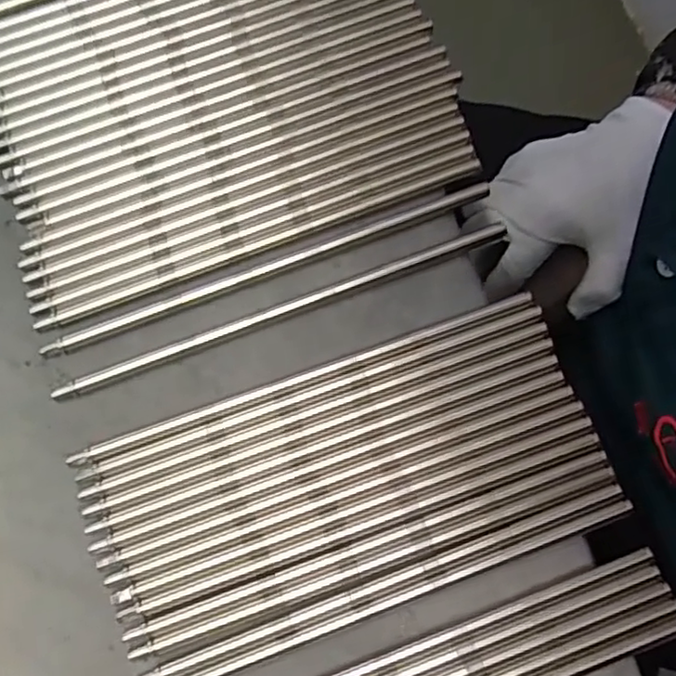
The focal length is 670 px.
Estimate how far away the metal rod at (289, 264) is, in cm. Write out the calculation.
Edges: (40, 353), (487, 189)
True size ~ 22.9 cm
Apparent size = sqrt((487 - 40)**2 + (353 - 189)**2) = 476 px
Distance = focal length * true size / apparent size = 670 * 22.9 / 476 = 32.2 cm
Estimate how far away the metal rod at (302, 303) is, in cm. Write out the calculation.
Edges: (51, 397), (500, 231)
True size ~ 22.7 cm
Apparent size = sqrt((500 - 51)**2 + (397 - 231)**2) = 479 px
Distance = focal length * true size / apparent size = 670 * 22.7 / 479 = 31.8 cm
